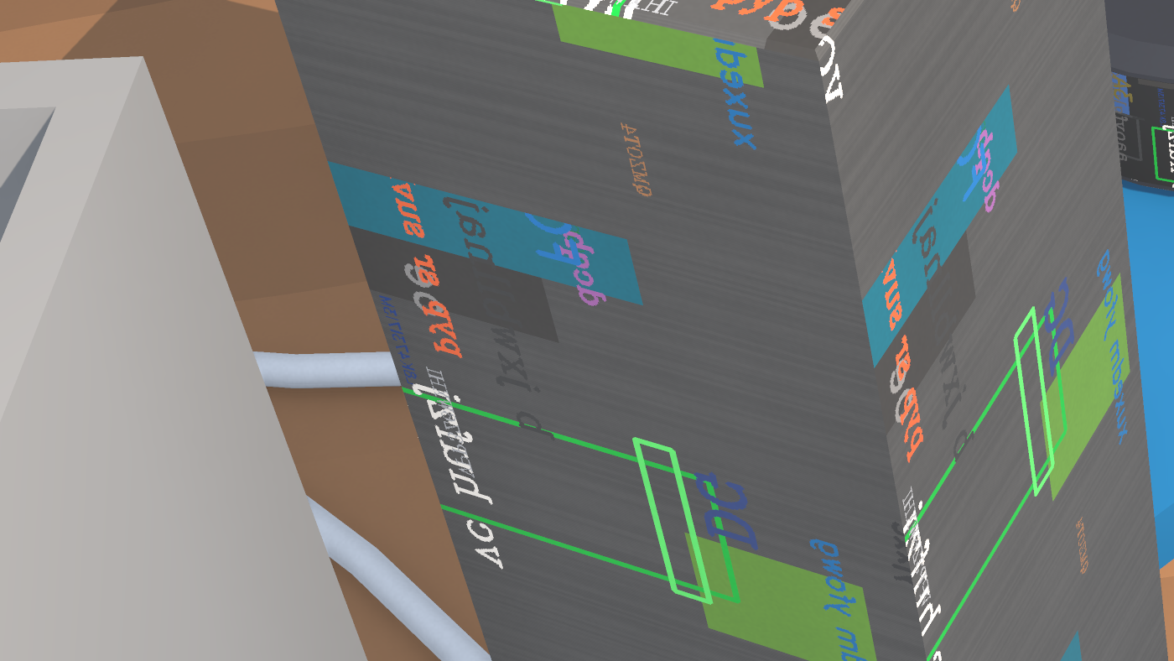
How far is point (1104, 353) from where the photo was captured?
1.439 ft

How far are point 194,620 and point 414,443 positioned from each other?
0.173 meters

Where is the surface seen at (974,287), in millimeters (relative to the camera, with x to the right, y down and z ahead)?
(48, -5, 392)

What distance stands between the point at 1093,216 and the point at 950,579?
0.175 feet

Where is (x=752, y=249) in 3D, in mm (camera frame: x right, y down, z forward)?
(19, -9, 367)

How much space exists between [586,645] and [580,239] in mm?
88

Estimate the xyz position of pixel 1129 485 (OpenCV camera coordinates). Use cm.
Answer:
(7.9, 2.3, 46.1)

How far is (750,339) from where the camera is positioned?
380mm

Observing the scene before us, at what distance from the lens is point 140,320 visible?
40.1 centimetres

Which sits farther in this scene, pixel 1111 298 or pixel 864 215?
pixel 1111 298

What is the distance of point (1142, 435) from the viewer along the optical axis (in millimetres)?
461

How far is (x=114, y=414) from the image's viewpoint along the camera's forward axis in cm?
39.2

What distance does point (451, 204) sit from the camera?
0.392 meters

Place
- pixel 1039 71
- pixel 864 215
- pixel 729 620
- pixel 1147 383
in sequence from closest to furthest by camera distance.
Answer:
pixel 864 215 → pixel 1039 71 → pixel 729 620 → pixel 1147 383

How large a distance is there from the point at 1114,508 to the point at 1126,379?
0.021 meters

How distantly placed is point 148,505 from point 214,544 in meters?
0.024

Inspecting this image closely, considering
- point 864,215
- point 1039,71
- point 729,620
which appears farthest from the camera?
point 729,620

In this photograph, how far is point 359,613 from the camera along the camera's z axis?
22.04 inches

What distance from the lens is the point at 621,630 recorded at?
1.453ft

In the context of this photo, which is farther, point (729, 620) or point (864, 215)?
point (729, 620)

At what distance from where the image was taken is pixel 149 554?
403 millimetres

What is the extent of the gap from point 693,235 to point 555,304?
3.1cm

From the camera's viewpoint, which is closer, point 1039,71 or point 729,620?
point 1039,71
